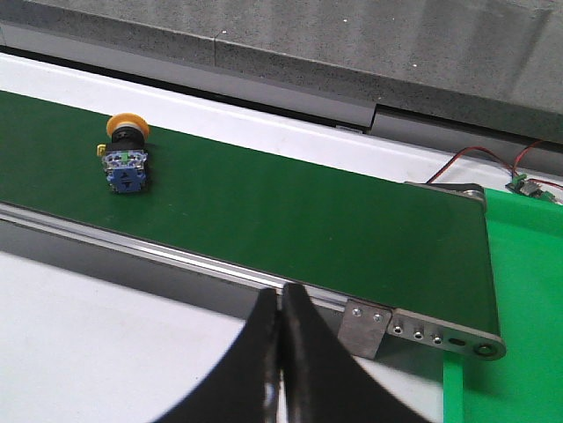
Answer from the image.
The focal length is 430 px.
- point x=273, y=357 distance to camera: 8.2 centimetres
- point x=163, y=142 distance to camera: 44.0 centimetres
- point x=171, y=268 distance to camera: 35.7 centimetres
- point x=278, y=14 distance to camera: 65.9 centimetres
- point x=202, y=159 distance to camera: 42.5 centimetres
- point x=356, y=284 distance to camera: 33.0 centimetres
